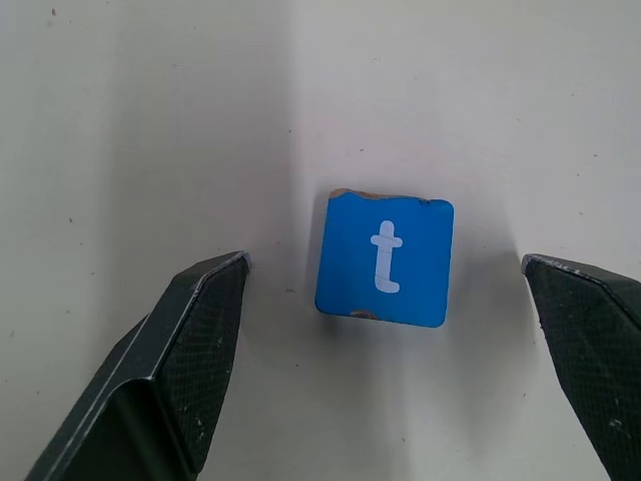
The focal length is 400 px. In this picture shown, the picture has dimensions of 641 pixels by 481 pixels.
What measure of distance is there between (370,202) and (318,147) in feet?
0.085

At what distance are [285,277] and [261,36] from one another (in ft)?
0.239

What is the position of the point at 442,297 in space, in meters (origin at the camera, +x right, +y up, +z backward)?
(0.030, -0.014, -0.094)

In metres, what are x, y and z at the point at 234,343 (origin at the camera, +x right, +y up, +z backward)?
(-0.018, -0.023, -0.087)

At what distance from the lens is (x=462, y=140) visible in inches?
4.43

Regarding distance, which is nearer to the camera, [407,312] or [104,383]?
[104,383]

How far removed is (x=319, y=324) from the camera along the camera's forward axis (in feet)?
0.334

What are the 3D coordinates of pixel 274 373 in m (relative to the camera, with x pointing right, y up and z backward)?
(-0.010, -0.033, -0.098)

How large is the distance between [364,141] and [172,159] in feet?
0.178

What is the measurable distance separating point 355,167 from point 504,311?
5.6cm

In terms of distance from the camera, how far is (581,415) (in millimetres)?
77

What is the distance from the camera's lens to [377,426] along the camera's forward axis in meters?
0.098

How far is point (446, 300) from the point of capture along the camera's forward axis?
94 millimetres

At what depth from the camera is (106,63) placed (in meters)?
0.115

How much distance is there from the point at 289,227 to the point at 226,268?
0.085 feet

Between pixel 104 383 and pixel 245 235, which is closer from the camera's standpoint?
pixel 104 383

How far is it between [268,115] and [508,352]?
0.092 m

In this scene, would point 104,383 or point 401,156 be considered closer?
point 104,383

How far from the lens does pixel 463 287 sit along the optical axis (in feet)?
0.344

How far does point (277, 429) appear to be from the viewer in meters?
0.095

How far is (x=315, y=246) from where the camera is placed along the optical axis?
0.350 feet
